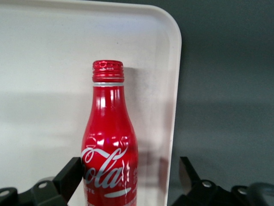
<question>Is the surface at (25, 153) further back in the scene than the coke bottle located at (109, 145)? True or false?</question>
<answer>True.</answer>
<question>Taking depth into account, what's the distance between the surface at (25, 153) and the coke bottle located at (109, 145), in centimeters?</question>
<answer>12.3</answer>
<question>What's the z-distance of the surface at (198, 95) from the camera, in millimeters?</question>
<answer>183</answer>
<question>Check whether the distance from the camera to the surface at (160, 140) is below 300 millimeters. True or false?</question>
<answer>True.</answer>
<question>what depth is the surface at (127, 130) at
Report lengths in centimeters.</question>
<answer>13.7</answer>
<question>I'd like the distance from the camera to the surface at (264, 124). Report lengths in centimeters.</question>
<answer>18.6</answer>
